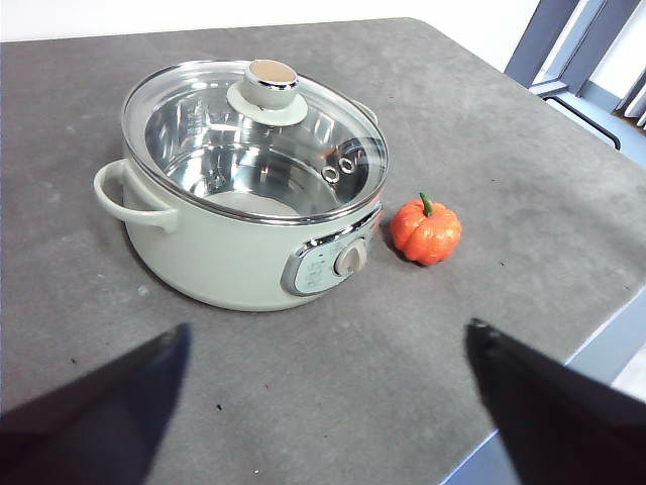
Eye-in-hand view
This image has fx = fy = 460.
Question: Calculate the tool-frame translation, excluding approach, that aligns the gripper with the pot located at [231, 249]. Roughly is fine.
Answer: 8 cm left and 6 cm down

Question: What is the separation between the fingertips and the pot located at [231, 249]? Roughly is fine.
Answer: roughly 24 cm

